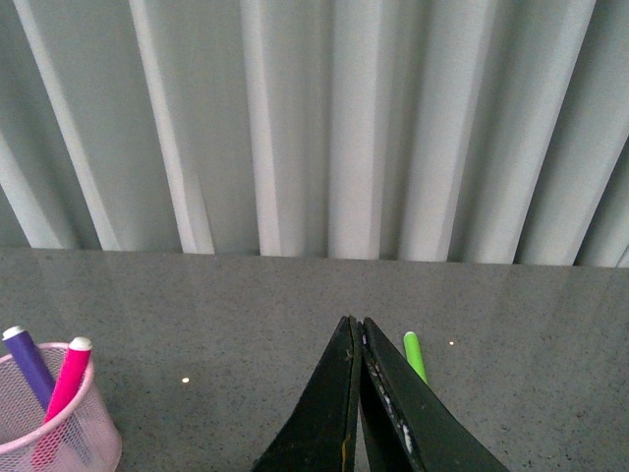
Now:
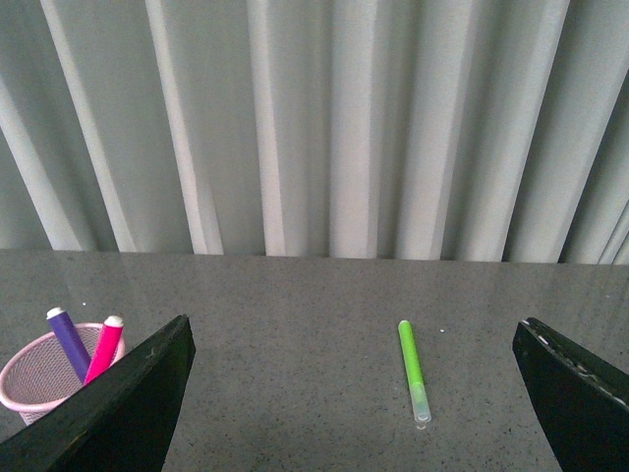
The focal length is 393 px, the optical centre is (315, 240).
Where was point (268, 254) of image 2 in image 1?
[263, 253]
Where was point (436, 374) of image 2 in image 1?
[446, 394]
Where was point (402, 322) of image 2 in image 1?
[408, 333]
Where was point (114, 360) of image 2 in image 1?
[81, 389]
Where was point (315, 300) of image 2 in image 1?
[313, 307]
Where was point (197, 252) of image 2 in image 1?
[185, 251]
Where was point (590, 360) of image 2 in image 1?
on the gripper
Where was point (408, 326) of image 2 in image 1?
[414, 338]
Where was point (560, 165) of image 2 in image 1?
[581, 161]
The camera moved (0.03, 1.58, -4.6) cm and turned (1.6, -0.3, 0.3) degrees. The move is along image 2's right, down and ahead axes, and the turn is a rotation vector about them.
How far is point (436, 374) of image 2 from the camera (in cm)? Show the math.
Same point in image 1: (446, 394)
Lens distortion: small
Without the rotation = (446, 394) rotated by (-1.6, 0.3, -0.3) degrees = (451, 406)
Disparity in y = 406 − 374 = 32 px
Pixels from centre = 406 − 240 = 166 px
Depth = (focal length × move down − pixels from centre × move ahead) / disparity = (393 × 1.58 − 166 × (-4.6)) / 32 = (620.94 − (-763.6)) / 32 = 1384.54 / 32 = 43.3 cm
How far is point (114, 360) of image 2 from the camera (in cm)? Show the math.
Same point in image 1: (81, 389)
Lens distortion: small
Without the rotation = (81, 389) rotated by (-1.6, 0.3, -0.3) degrees = (82, 402)
Disparity in y = 402 − 360 = 42 px
Pixels from centre = 402 − 240 = 162 px
Depth = (focal length × move down − pixels from centre × move ahead) / disparity = (393 × 1.58 − 162 × (-4.6)) / 42 = (620.94 − (-745.2)) / 42 = 1366.14 / 42 = 32.5 cm
